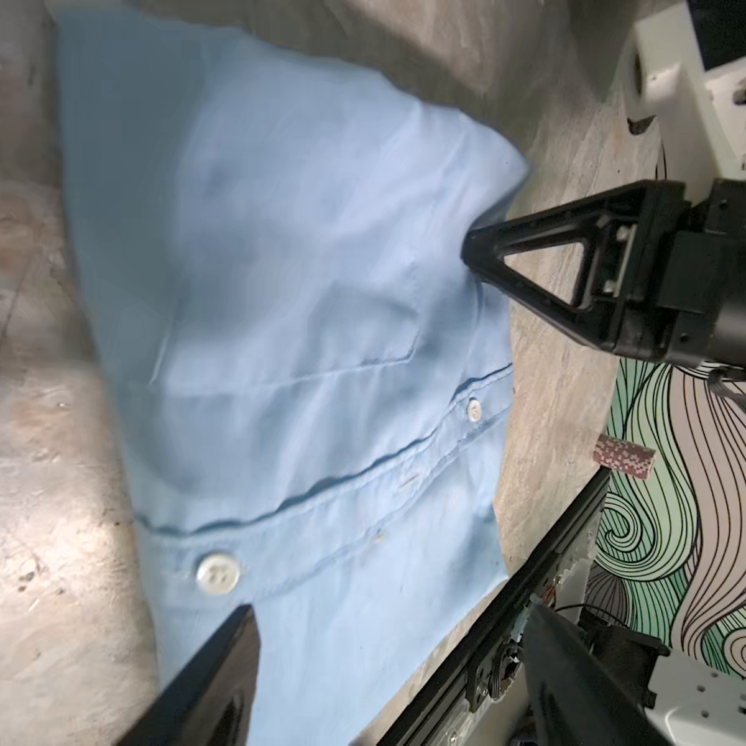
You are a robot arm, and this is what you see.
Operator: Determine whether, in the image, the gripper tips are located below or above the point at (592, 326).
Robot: below
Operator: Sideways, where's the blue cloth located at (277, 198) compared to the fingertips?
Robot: 30mm to the left
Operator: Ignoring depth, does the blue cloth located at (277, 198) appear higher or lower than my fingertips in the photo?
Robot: higher
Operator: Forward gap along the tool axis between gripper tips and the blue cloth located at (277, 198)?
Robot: about 63mm
